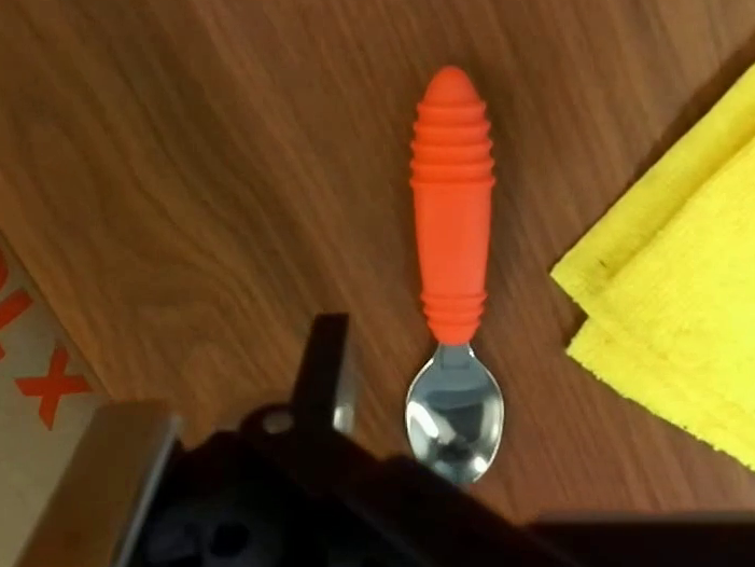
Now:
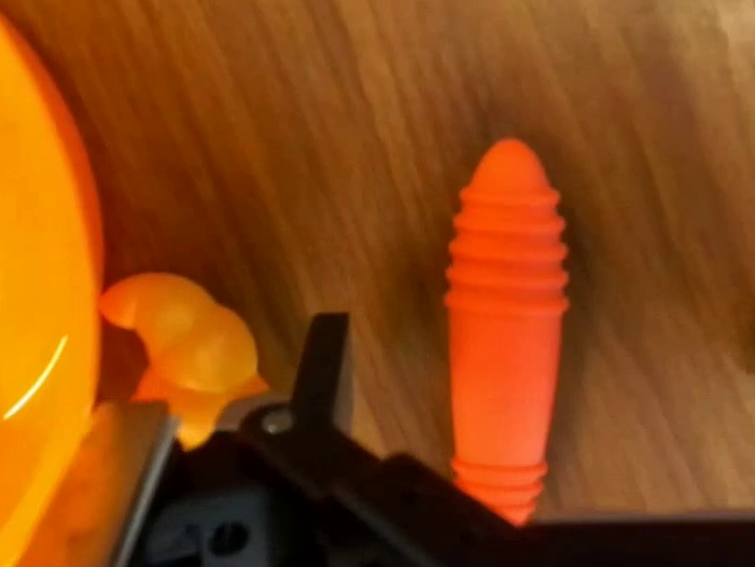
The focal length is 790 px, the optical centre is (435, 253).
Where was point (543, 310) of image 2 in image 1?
moved
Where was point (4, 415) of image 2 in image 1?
out of view
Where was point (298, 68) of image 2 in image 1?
out of view
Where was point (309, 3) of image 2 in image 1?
out of view
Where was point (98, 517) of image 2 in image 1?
on the gripper
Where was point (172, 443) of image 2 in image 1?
on the gripper
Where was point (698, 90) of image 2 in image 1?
out of view
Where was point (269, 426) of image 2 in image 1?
on the gripper
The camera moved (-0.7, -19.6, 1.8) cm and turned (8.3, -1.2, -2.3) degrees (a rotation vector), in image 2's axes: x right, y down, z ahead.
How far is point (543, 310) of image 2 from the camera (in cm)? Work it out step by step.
Match in image 1: it moved, so can't triangulate
Depth by eye ≈ 15.2 cm
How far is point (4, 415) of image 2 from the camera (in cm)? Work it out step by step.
Match in image 1: out of view, so can't triangulate
Depth by eye ≈ 18.7 cm
